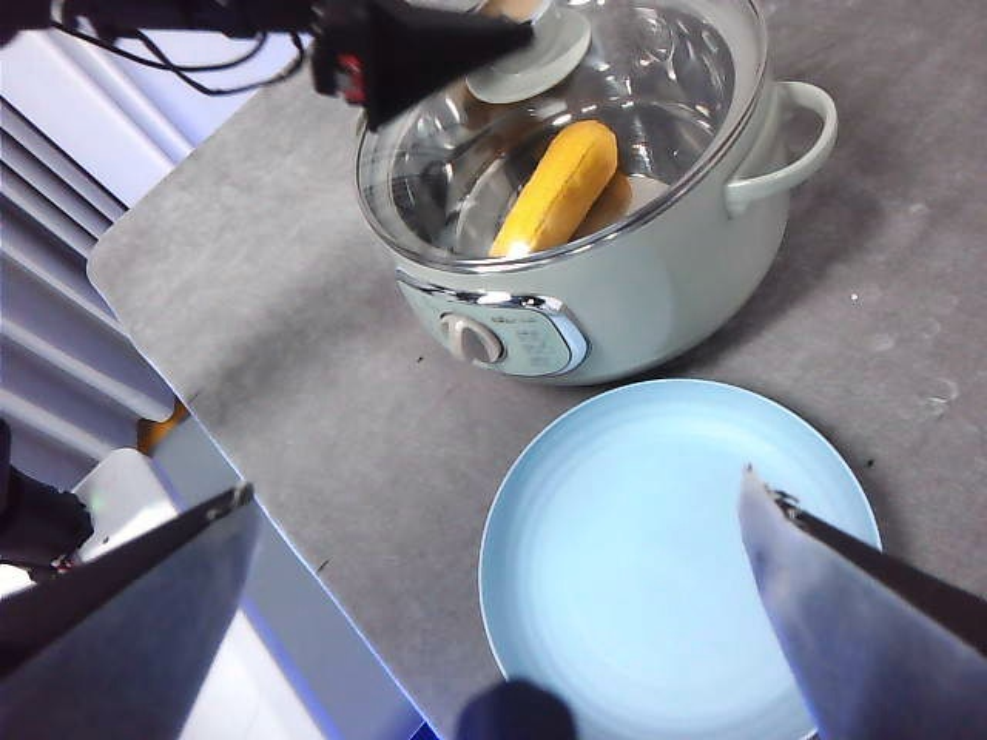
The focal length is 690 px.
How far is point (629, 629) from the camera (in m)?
0.356
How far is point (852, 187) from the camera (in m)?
0.454
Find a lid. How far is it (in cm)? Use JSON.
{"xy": [666, 73], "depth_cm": 43.3}
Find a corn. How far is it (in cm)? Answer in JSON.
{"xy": [577, 165], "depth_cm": 43.6}
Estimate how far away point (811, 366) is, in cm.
40.1
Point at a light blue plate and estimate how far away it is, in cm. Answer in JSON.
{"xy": [622, 605], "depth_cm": 36.4}
